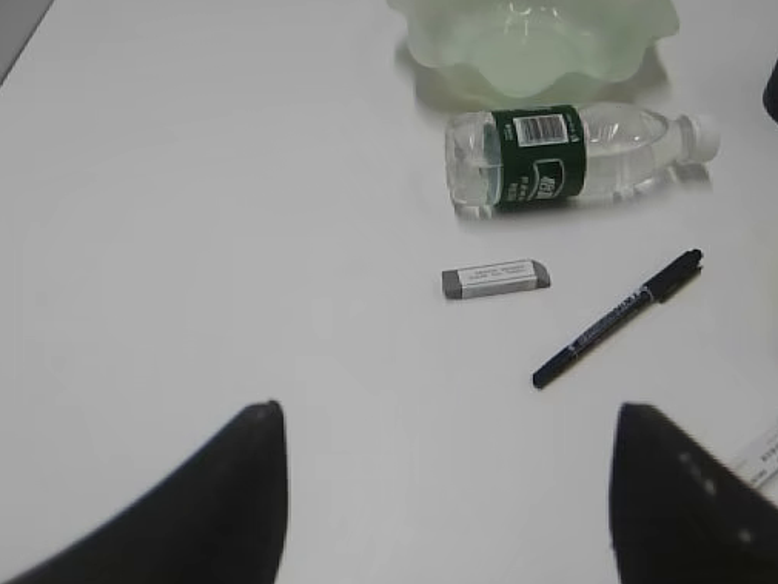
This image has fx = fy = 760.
Query: Given the gripper's current pointing direction, how far ahead of the fingertips is the bottle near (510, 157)? [centimetres]
Result: 35 centimeters
Query: does the gripper's pointing line pass within 3 centimeters of the bottle
Answer yes or no.
Result: No
Query: Which way is the eraser near (519, 275) from the gripper, left or right?
Result: Right
Query: How far forward must the end effector still travel before its fingertips draw even with the eraser near (519, 275)? [centimetres]
Result: 31 centimeters
